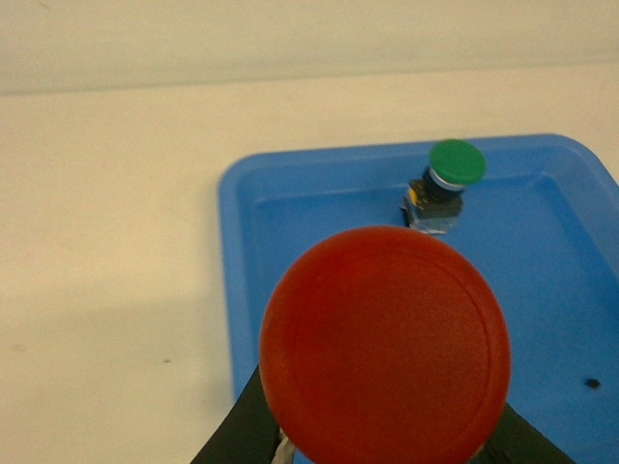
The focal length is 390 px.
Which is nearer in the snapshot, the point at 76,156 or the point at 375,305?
the point at 375,305

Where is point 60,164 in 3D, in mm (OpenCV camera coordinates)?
(-215, -65, 326)

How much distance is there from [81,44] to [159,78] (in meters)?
0.070

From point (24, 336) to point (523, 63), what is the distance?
0.569 meters

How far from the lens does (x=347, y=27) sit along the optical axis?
40.4 centimetres

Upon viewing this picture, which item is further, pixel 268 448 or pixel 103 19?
pixel 103 19

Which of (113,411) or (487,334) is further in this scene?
(113,411)

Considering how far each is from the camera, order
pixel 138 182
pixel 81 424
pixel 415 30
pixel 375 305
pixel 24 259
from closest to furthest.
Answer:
pixel 375 305, pixel 81 424, pixel 24 259, pixel 138 182, pixel 415 30

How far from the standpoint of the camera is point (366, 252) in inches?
2.37

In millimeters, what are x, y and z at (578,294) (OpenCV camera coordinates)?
(202, 40, 302)

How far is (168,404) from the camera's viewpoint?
0.781ft

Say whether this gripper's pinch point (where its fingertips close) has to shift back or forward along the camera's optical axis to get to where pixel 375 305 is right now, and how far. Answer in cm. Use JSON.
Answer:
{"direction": "back", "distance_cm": 4.2}

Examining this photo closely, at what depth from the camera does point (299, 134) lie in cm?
36.7

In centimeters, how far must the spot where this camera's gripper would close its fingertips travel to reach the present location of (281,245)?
20.2

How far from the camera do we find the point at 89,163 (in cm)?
32.9

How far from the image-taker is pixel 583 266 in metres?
0.316

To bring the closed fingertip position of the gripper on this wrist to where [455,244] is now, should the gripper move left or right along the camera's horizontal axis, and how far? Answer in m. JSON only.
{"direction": "right", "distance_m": 0.101}

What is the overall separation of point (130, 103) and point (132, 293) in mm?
201

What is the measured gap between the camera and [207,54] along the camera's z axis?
0.393m

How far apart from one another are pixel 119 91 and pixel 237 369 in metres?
0.309

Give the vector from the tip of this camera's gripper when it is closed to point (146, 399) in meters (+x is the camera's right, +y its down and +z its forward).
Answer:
(-0.113, 0.074, 0.138)

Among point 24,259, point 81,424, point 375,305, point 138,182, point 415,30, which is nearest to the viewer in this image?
point 375,305

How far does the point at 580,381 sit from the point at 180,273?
288mm

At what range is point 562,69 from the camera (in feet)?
1.514

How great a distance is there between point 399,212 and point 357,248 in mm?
269

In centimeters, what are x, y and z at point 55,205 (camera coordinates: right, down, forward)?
(-20.5, -2.9, 30.4)

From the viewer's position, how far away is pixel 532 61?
0.478 m
